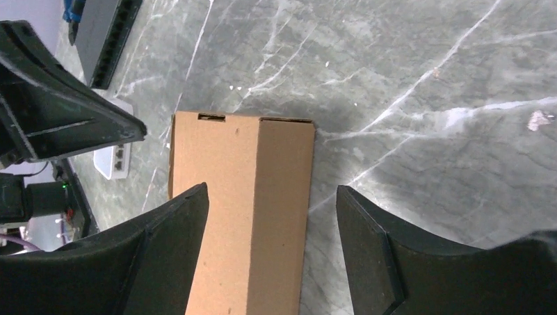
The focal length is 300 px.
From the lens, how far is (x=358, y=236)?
0.345 feet

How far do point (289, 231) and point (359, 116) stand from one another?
0.087m

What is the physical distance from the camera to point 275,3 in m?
0.223

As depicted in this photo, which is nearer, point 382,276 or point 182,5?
point 382,276

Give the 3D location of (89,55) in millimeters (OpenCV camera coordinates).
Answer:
(-270, -145, 430)

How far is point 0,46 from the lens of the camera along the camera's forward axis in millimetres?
207

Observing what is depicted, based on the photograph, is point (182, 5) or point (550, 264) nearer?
point (550, 264)

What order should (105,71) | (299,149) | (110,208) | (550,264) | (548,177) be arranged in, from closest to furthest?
(550,264), (548,177), (299,149), (105,71), (110,208)

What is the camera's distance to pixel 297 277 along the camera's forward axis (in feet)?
0.696

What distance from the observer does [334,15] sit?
0.190 m

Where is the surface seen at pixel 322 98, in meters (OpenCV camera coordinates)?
(0.029, -0.039, 0.199)

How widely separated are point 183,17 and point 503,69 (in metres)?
0.285

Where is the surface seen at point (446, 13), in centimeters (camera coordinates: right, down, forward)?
(8.4, -7.2, 14.7)

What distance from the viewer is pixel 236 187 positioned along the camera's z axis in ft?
0.602

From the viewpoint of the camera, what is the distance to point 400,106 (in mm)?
165

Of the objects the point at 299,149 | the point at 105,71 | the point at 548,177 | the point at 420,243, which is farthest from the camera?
the point at 105,71

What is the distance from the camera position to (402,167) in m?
0.166

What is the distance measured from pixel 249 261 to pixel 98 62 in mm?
377

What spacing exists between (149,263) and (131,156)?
1.187 feet

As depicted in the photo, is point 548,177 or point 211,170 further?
point 211,170

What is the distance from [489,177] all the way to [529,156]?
1.8cm

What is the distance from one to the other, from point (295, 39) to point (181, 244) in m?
0.161

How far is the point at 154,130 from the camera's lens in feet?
1.179
